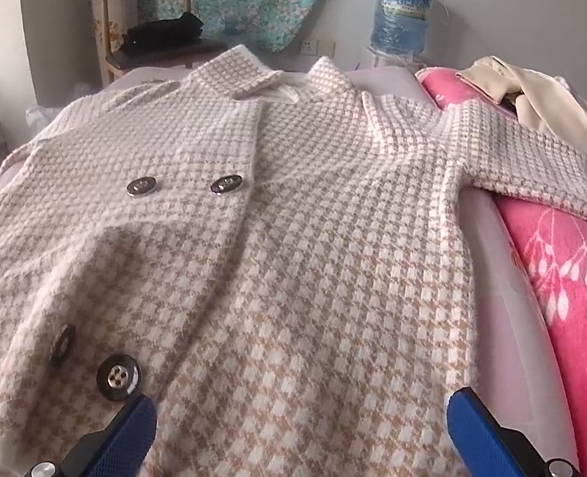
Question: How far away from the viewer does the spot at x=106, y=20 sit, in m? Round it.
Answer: 1.07 meters

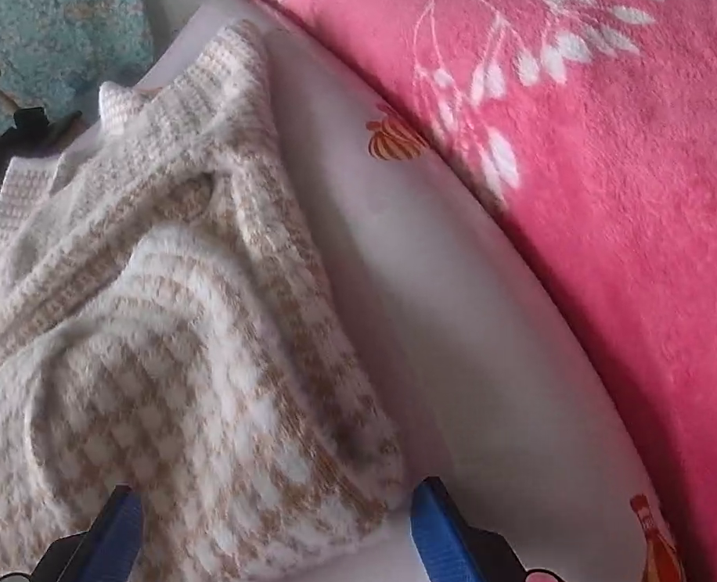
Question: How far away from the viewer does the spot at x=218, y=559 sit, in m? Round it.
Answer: 0.11 meters

